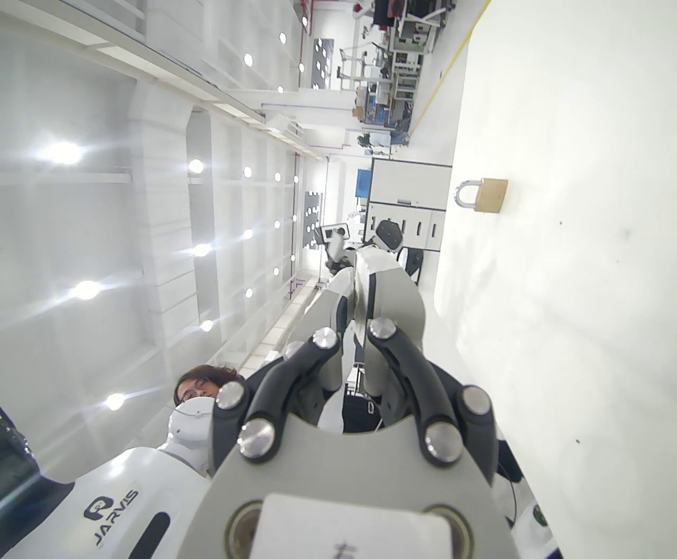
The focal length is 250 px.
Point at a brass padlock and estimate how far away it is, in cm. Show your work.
Position in the image: (490, 197)
Opposite edges: (479, 211), (481, 179)
Apparent size = √((481 - 479)² + (211 - 179)²) = 32 px
Actual size ≈ 4.2 cm
Depth = focal length · actual size / apparent size = 250 · 4.2 / 32 = 32.8 cm
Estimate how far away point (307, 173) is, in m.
6.47
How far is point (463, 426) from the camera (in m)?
0.06
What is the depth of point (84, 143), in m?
2.49
